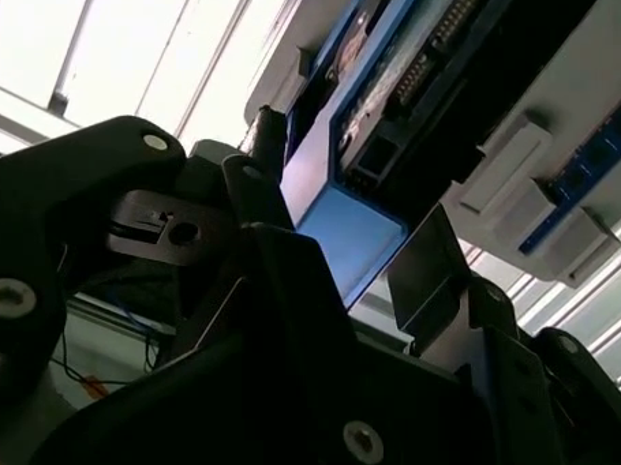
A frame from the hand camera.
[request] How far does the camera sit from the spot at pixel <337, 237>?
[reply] ~12.1 cm
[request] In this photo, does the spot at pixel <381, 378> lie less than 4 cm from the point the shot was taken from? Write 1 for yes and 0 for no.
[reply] 0
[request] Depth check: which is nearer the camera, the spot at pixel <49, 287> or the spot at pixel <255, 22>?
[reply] the spot at pixel <49, 287>
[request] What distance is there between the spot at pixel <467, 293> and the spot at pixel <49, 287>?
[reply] ~8.2 cm
